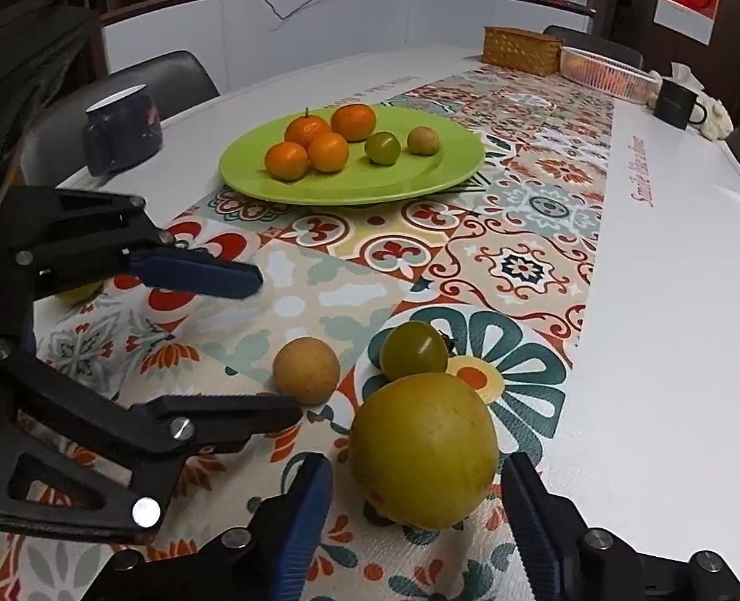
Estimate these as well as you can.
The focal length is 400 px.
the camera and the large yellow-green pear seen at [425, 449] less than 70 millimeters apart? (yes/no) no
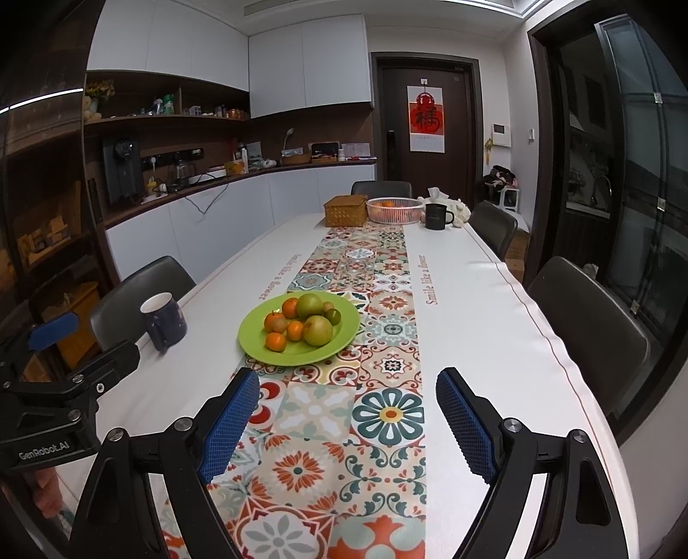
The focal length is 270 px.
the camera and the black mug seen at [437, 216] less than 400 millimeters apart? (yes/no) no
